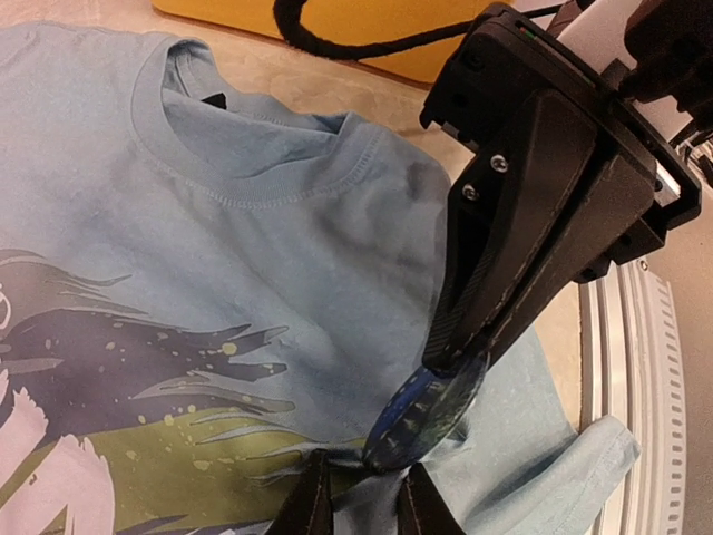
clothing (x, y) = (280,256)
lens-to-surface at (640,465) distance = 7.6 inches
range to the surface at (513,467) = 6.5 inches
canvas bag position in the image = not in frame
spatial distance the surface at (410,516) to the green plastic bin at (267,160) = no green plastic bin in this image
